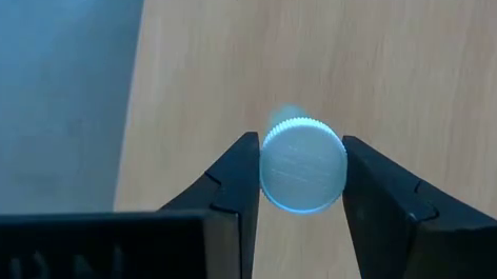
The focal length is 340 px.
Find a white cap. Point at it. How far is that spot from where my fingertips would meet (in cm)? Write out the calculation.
Where the fingertips would meet: pixel (306, 152), depth ≈ 11.0 cm
White cap: pixel (303, 154), depth ≈ 9.3 cm
Forward = object depth - fingertip depth = 9.3 - 11.0 = -1.7 cm
Right of the fingertips ≈ -0.2 cm
Down from the fingertips ≈ -0.2 cm
Total distance = √(forward² + right² + down²) = √((-1.7)² + (-0.2)² + (-0.2)²) = 1.7 cm
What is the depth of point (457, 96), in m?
0.171
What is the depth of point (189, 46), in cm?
18.1
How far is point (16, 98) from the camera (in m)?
1.205
